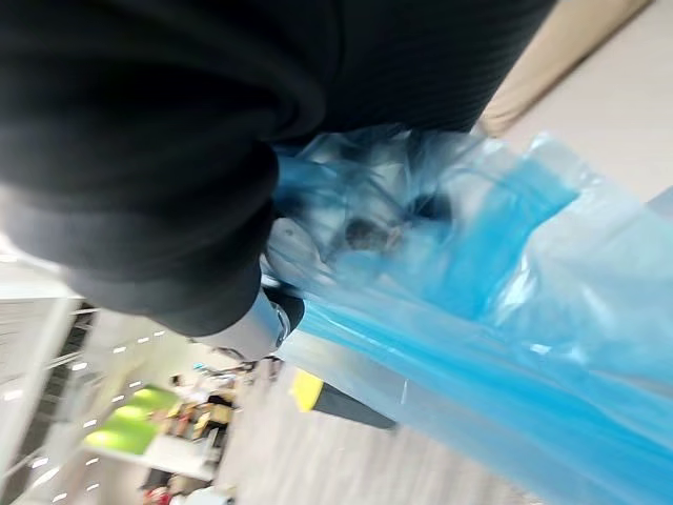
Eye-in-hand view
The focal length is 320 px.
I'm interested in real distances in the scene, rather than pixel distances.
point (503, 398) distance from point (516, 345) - 21 mm
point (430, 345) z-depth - 137 mm
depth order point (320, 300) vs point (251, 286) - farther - point (320, 300)
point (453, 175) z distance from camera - 93 mm
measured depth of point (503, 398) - 108 mm
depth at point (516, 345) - 102 mm
